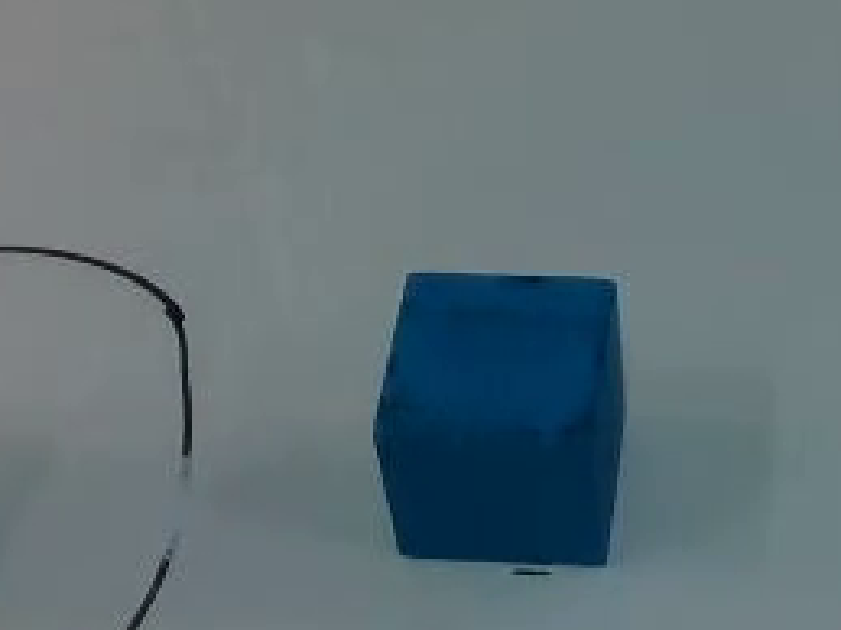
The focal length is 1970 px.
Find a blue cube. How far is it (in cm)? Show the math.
Position in the image: (498, 433)
Opposite edges: (495, 559), (504, 277)
Size in the image = √((504 − 495)² + (559 − 277)²) = 282 px
Actual size ≈ 6.8 cm
Distance = focal length × actual size ÷ size in the image = 1970 × 6.8 ÷ 282 = 47.5 cm
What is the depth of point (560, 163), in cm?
57.0
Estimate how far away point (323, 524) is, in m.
0.490
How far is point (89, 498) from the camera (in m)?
0.499
